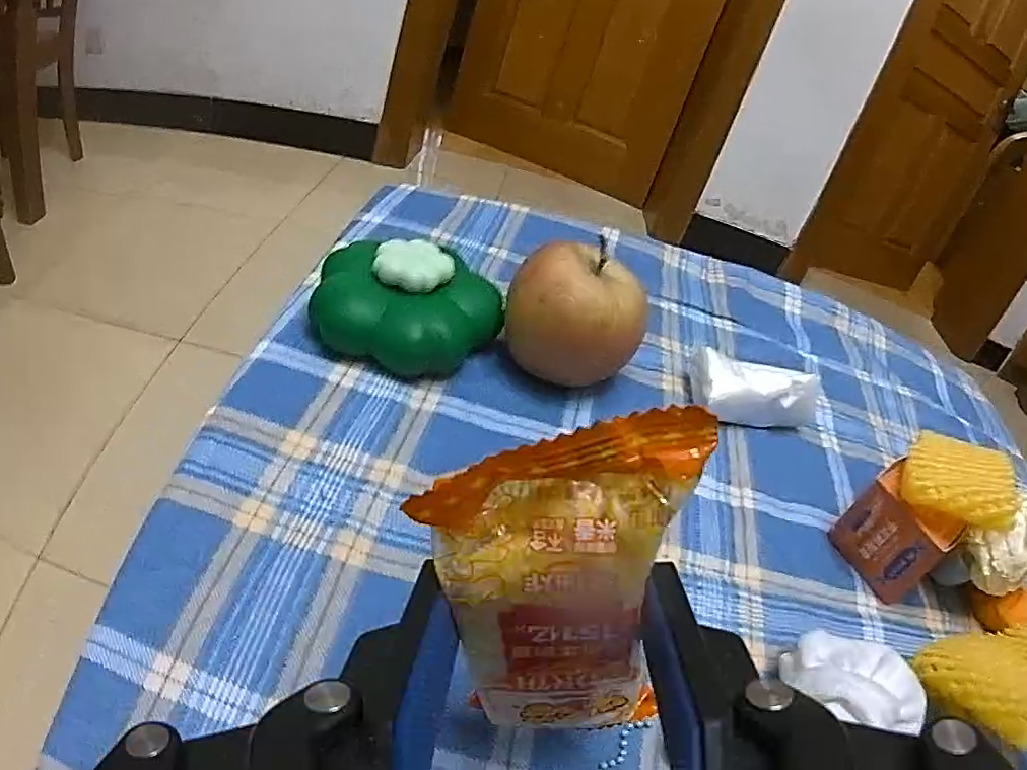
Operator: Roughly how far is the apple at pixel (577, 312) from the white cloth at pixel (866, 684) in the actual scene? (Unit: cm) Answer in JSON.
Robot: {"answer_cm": 18.8}
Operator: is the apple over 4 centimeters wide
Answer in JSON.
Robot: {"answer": true}
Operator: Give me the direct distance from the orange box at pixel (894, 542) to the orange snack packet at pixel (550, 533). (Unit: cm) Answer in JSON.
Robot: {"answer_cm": 21.7}
